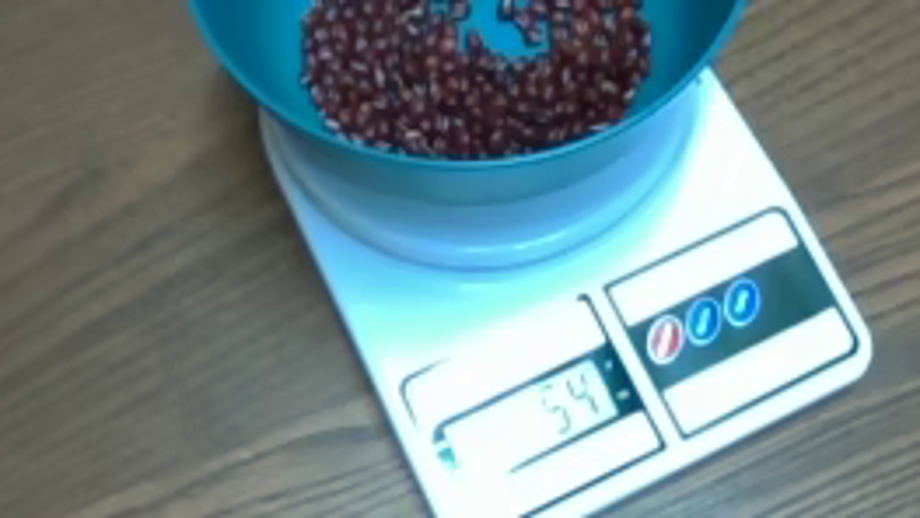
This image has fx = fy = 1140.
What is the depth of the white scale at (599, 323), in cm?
38.1
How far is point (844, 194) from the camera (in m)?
0.407
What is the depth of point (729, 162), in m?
0.385
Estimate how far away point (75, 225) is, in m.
0.400
